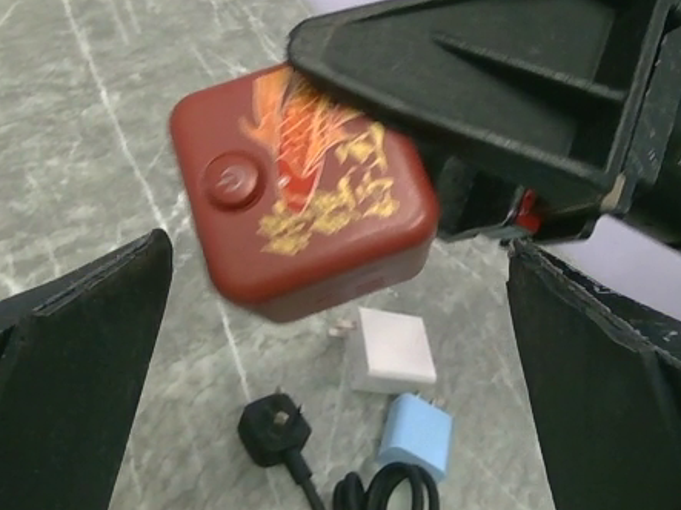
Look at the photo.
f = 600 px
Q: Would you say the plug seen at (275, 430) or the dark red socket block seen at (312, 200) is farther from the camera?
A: The plug.
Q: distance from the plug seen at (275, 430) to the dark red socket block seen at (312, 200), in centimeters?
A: 25.1 centimeters.
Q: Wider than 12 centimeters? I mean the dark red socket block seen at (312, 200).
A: No.
